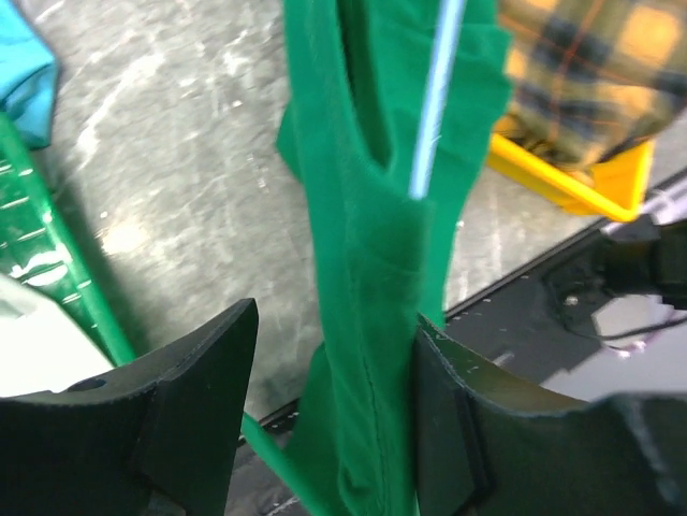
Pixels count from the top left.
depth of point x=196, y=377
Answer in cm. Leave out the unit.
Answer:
9.1
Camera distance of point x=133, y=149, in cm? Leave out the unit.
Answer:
33.3
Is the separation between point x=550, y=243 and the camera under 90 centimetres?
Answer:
Yes
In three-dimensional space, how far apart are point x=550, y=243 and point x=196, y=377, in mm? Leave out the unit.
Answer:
474
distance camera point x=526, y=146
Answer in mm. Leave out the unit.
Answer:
408
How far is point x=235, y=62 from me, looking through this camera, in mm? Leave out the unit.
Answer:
366
